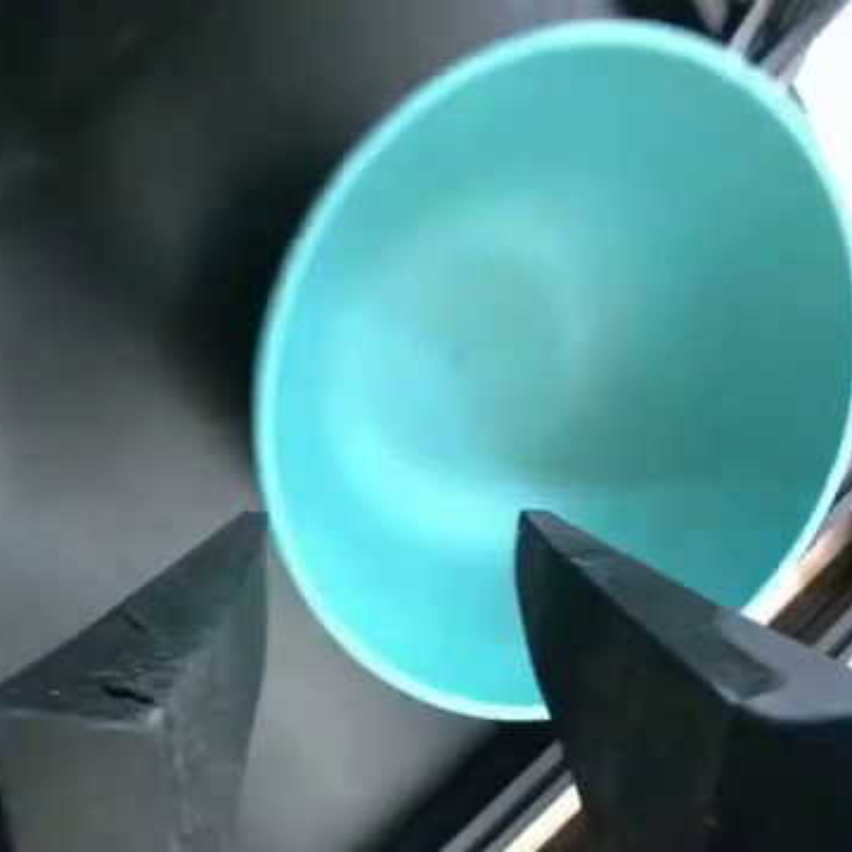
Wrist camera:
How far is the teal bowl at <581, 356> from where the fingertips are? Approximately 144 millimetres.
